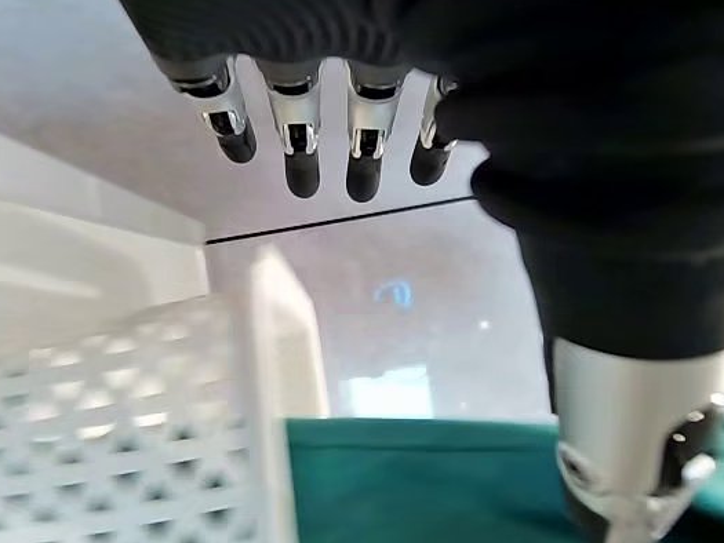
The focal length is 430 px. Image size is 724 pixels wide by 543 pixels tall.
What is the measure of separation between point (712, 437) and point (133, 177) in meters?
0.566

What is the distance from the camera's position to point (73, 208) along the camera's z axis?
291 mm

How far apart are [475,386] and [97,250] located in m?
0.438

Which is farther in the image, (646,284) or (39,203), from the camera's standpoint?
(39,203)

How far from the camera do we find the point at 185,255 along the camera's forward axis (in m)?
0.466

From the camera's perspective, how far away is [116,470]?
13.2 cm

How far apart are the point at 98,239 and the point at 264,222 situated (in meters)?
0.225

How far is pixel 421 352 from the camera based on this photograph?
0.539 m

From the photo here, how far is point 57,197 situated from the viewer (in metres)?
0.277

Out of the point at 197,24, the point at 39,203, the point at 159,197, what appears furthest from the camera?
the point at 159,197

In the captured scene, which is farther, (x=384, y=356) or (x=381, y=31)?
(x=384, y=356)

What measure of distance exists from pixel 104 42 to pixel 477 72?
601 mm

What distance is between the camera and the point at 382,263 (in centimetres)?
53.7

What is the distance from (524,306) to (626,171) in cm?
53.5

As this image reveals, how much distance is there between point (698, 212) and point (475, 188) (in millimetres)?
28

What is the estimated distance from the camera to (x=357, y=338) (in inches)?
20.97

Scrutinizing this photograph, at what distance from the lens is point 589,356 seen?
0.064 metres

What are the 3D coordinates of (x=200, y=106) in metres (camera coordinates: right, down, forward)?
(-0.046, -0.047, 0.124)

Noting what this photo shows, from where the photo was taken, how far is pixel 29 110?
494 mm

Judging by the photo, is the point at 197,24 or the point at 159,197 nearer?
the point at 197,24

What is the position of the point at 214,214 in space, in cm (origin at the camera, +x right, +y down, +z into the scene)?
(-17.9, -6.9, 51.9)

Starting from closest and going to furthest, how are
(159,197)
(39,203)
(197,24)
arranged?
(197,24) → (39,203) → (159,197)

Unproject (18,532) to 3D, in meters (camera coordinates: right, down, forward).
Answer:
(-0.109, 0.083, 0.131)
